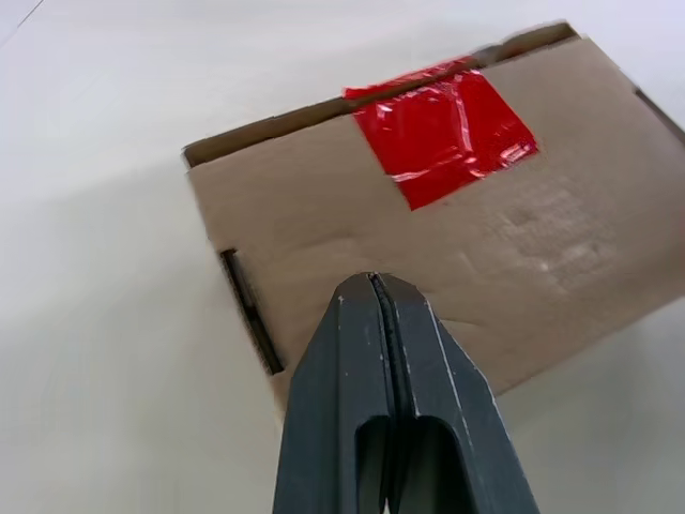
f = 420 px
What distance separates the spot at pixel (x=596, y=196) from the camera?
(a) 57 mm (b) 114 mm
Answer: b
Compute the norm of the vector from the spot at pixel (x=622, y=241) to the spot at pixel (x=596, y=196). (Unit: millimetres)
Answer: 14 mm
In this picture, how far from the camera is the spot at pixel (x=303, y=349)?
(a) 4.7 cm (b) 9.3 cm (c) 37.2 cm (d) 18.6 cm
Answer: b
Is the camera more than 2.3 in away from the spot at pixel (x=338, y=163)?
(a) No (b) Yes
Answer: b
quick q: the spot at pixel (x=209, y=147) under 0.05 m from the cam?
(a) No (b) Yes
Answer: a
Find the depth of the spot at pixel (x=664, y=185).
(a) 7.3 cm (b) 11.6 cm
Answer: b
